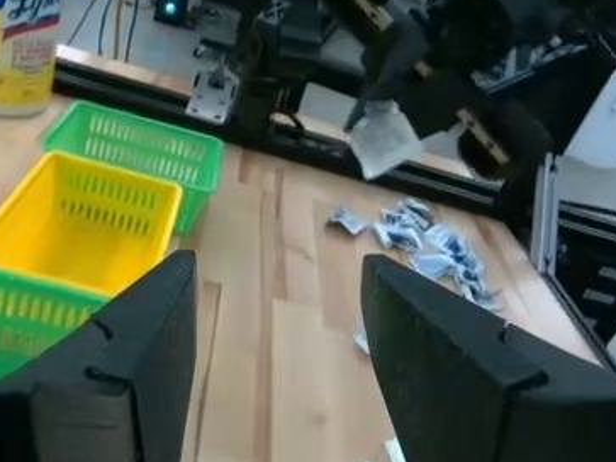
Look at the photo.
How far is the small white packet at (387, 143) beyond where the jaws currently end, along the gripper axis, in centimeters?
around 25.5 centimeters

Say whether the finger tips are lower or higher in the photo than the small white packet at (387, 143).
lower

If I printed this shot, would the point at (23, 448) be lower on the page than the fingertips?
yes

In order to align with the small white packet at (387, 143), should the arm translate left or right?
right

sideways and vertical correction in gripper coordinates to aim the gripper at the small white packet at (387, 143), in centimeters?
right 9.0 centimeters / down 4.6 centimeters

